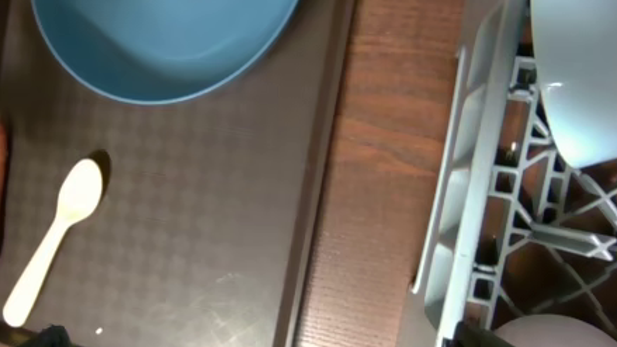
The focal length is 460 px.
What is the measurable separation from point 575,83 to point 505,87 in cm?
2.7

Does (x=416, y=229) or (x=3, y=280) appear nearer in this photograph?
(x=416, y=229)

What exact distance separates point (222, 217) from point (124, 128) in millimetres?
106

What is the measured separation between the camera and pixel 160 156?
0.340 m

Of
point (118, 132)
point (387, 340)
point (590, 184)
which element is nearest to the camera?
point (590, 184)

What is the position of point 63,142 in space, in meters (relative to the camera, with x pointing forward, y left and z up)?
(0.352, 0.199, 0.026)

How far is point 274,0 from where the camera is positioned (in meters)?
0.319

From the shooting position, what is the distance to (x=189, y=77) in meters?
0.331

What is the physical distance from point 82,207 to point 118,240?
41mm

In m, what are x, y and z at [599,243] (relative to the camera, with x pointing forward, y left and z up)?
(0.268, -0.158, -0.039)

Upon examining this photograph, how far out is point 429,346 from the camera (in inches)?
8.99

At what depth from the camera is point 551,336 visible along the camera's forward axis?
243 millimetres

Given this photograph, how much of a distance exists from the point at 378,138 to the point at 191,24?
160 millimetres

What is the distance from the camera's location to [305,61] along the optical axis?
32.8 cm

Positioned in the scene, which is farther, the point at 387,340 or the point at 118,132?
the point at 118,132

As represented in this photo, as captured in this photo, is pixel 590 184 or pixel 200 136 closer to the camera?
pixel 590 184

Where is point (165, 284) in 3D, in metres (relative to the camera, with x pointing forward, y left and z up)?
(0.335, 0.110, -0.085)

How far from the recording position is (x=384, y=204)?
31.9cm

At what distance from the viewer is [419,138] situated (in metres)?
0.318

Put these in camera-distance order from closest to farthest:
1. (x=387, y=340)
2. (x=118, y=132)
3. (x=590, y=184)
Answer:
1. (x=590, y=184)
2. (x=387, y=340)
3. (x=118, y=132)

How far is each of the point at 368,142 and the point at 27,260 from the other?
0.955 feet

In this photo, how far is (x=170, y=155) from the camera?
33.9 centimetres

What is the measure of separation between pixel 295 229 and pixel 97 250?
6.34 inches
